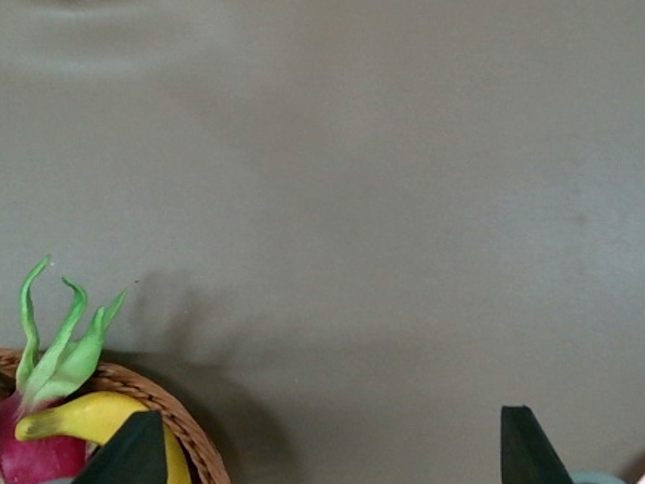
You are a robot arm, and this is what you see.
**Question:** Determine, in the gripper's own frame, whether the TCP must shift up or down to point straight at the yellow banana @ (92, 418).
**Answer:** Down.

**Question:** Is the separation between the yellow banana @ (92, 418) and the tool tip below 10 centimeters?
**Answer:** No.

